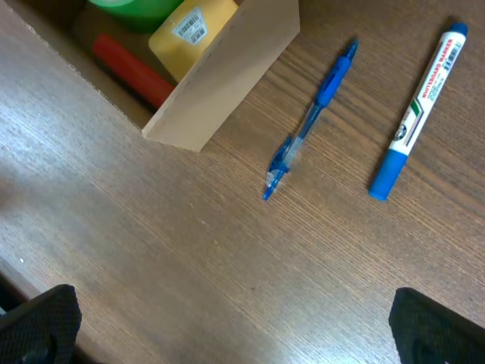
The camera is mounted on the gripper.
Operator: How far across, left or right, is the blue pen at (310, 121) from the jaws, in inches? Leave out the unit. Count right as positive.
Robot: +2.3
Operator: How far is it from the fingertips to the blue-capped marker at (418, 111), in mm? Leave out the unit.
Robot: 216
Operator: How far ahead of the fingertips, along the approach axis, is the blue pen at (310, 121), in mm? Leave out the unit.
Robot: 191
